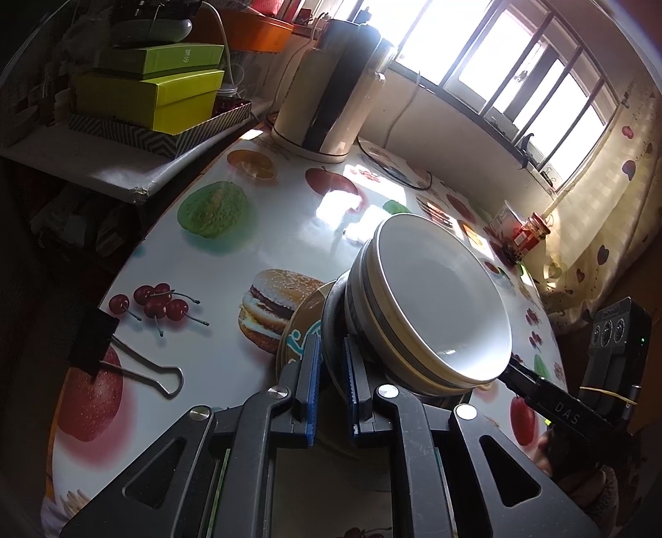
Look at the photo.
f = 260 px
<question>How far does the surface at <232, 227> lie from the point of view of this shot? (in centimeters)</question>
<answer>23.6 centimeters</answer>
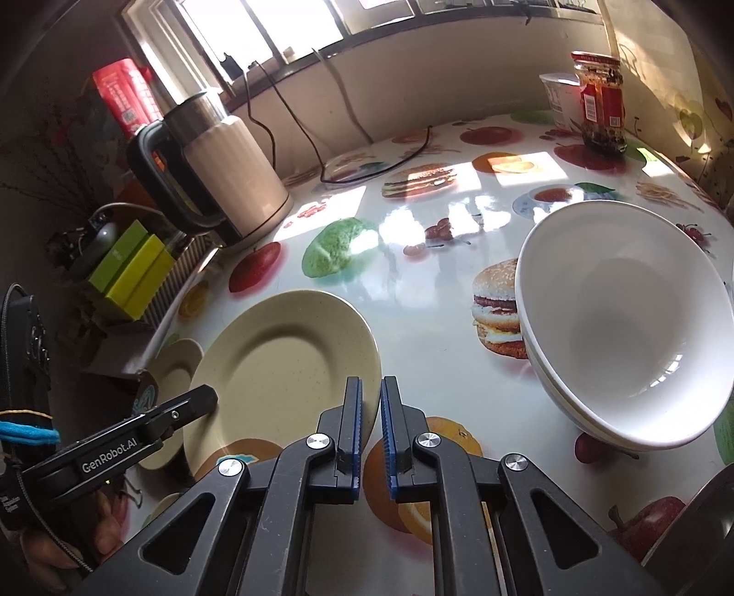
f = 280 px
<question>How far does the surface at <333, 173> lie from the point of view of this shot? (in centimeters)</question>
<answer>43.0 centimeters</answer>
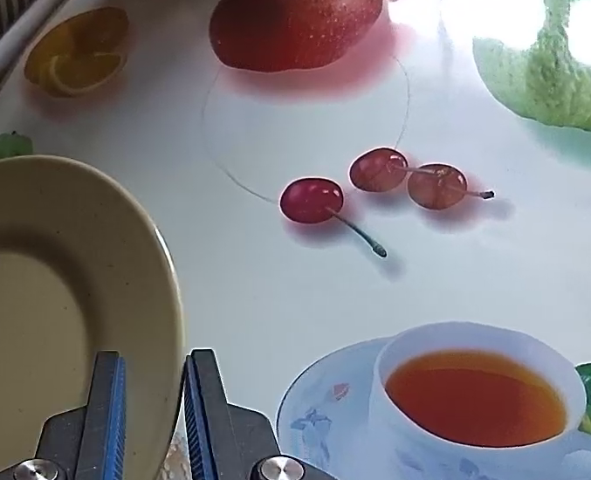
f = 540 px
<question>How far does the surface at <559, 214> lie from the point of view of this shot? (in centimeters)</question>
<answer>15.7 centimeters</answer>
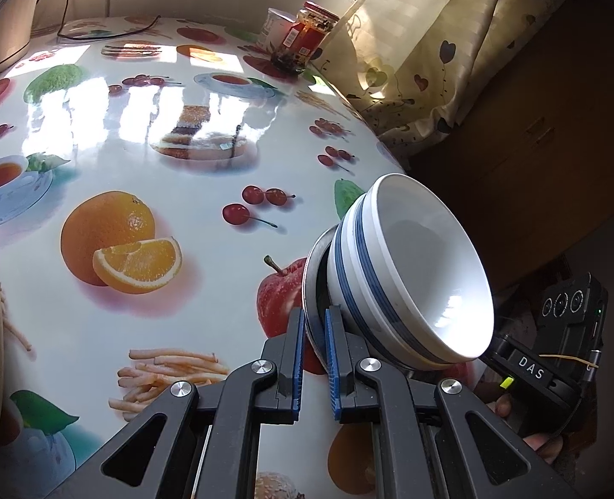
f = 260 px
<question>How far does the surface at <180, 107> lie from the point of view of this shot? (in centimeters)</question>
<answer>20.5 centimeters</answer>
